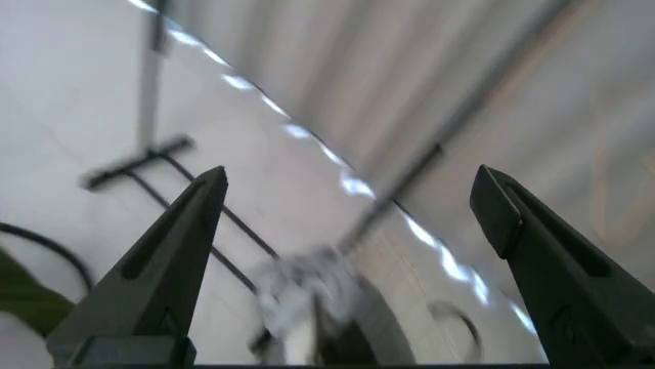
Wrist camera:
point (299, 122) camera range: 65.6 inches
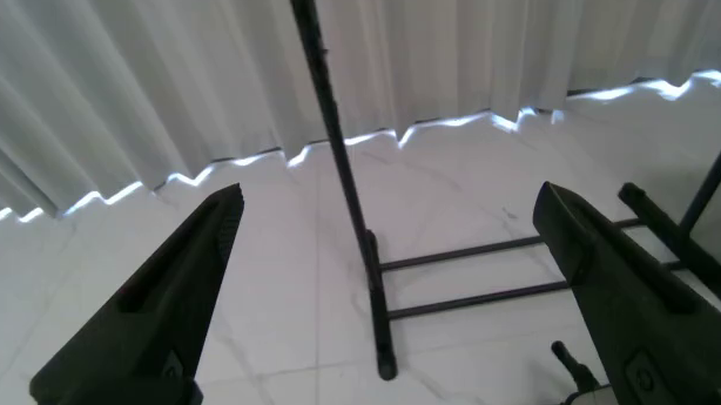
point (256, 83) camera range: 48.7 inches
